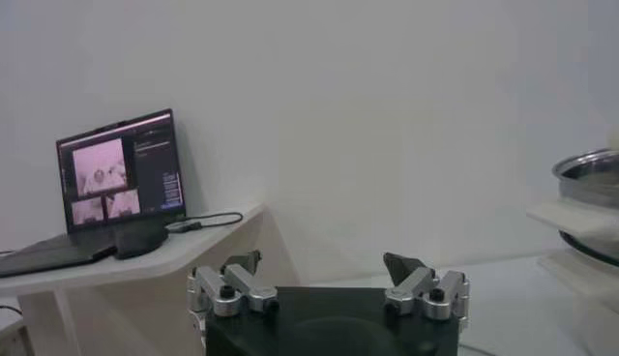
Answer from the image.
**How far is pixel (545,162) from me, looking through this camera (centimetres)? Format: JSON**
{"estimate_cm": 59.6}

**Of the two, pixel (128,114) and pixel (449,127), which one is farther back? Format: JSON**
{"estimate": "pixel (128,114)"}

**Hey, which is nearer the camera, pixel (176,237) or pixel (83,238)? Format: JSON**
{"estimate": "pixel (176,237)"}

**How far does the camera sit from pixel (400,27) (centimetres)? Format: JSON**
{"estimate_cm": 62.2}

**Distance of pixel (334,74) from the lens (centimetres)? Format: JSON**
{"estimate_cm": 66.4}

